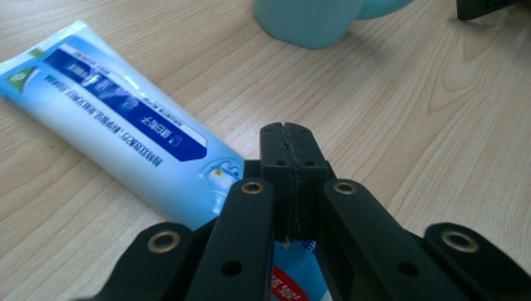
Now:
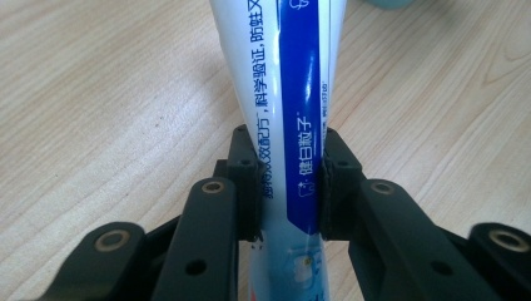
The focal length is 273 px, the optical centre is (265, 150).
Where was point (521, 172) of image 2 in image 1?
[501, 204]
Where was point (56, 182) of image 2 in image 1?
out of view
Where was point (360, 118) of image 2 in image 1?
hidden
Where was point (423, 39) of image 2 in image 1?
[355, 73]
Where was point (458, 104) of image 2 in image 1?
[405, 131]
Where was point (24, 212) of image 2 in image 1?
out of view
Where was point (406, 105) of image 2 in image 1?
[344, 133]
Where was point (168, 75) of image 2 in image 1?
hidden
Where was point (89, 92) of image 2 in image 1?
out of view
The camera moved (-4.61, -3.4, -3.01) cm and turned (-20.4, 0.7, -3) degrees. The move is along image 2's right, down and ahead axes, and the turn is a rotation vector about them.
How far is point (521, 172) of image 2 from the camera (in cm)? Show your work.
Same point in image 1: (501, 204)
Lens distortion: small
With the camera's turn undone = (501, 204) rotated by (20.4, -0.7, 3) degrees = (492, 118)
Shift in y = 118 − 172 = -54 px
Pixels from centre = 118 − 150 = -32 px
Depth = (focal length × move down − pixels from centre × move ahead) / shift = (273 × (-3.4) − (-32) × (-3.01)) / (-54) = (-928.2 − 96.32) / (-54) = -1024.52 / (-54) = 19.0 cm
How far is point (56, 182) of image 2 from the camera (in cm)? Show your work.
Same point in image 1: out of view, so can't triangulate
Depth by eye ≈ 13.7 cm
